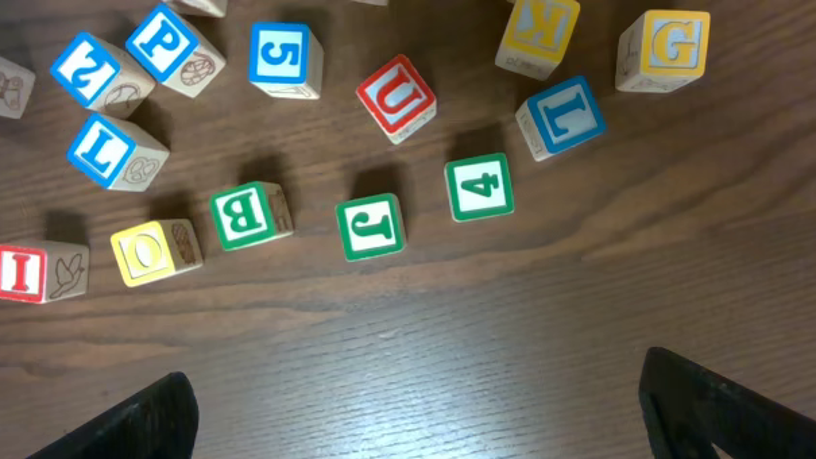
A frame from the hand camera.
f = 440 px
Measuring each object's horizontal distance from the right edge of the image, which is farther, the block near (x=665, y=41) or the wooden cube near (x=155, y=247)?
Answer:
the wooden cube
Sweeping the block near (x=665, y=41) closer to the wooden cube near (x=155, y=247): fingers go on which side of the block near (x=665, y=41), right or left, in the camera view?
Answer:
right
